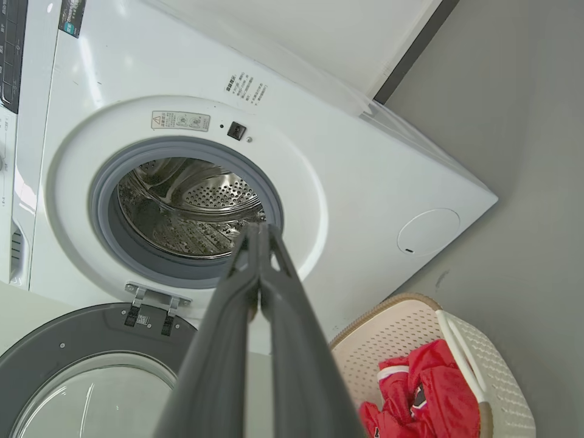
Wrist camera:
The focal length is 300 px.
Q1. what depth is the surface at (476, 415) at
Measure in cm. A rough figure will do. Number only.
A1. 43

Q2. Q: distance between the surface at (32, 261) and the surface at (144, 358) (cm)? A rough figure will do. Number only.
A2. 28

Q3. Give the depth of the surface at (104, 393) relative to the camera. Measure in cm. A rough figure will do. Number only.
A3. 48

